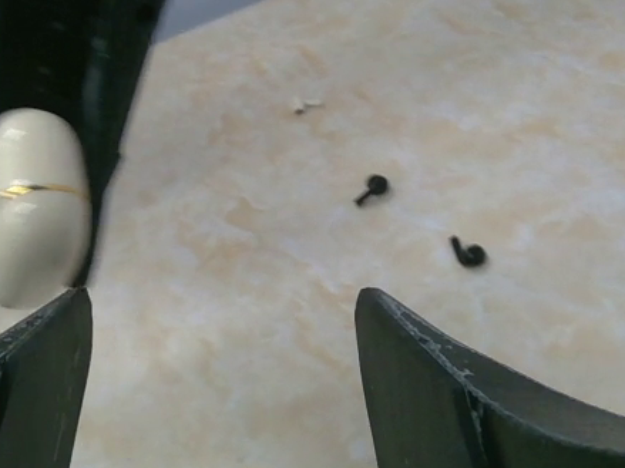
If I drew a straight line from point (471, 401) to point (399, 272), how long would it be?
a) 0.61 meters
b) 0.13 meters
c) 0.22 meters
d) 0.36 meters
d)
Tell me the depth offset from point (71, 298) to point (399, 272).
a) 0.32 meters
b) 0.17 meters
a)
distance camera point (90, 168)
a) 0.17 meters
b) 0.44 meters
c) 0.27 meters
a)
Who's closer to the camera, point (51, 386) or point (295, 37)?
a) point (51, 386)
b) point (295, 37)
a)
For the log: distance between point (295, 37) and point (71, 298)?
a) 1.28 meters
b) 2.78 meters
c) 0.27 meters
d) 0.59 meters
d)
